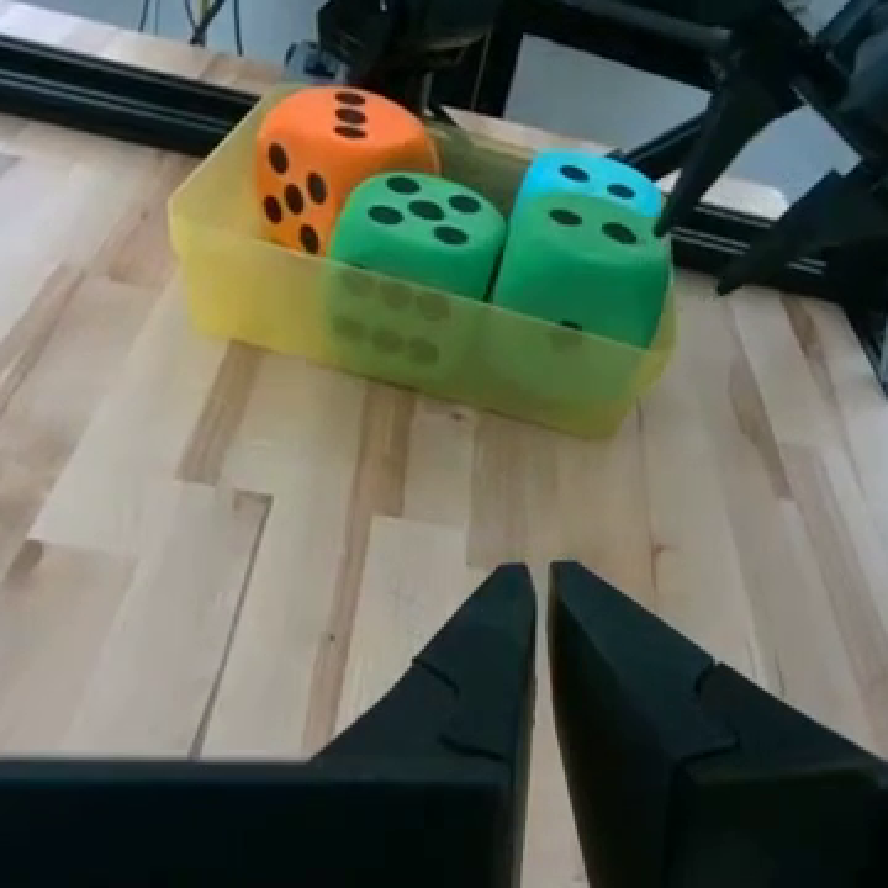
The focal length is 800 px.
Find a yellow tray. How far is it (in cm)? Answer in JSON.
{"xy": [440, 344], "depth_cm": 39.5}
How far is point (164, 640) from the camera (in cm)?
29.5
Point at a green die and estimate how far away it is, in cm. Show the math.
Pixel: (423, 233)
Opposite edges: (374, 374), (437, 179)
Apparent size = √((437 − 374)² + (374 − 179)²) = 205 px
Actual size ≈ 10.4 cm
Depth = focal length × actual size / apparent size = 800 × 10.4 / 205 = 40.6 cm
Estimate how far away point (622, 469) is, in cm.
41.6
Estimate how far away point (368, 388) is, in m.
0.416
